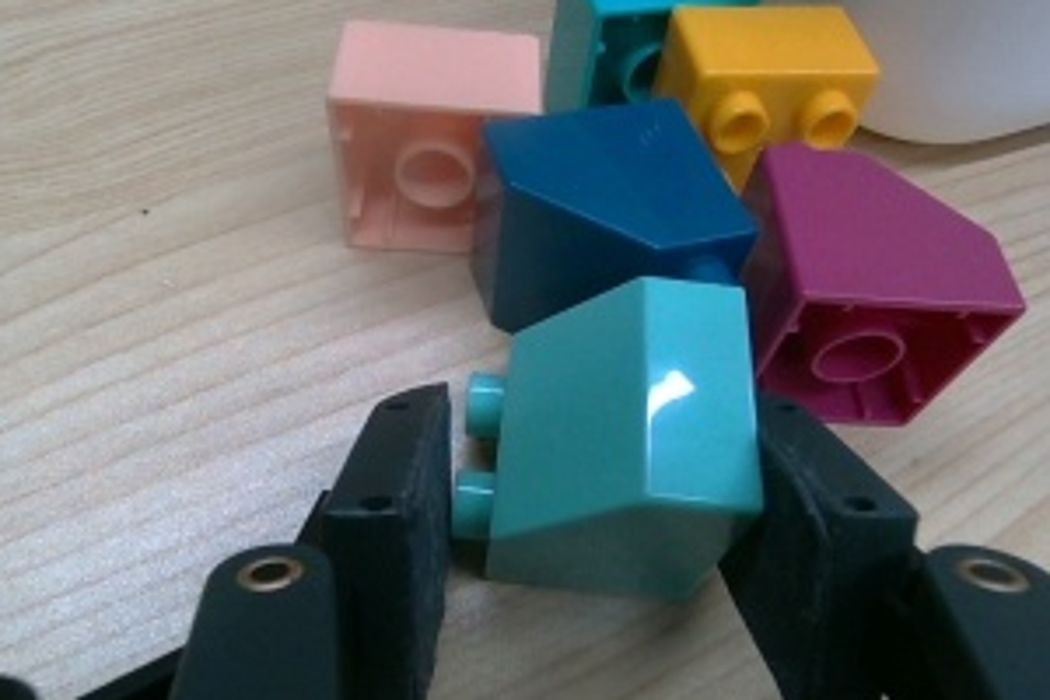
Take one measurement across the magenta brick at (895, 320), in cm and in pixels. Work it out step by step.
Physical size: about 3.6 cm
Endpoints: (761, 236), (968, 366)
Size in pixels = sqrt((968 - 761)^2 + (366 - 236)^2) = 244 px
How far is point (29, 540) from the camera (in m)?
0.104
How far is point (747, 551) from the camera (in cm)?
8.1
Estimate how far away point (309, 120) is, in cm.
15.2
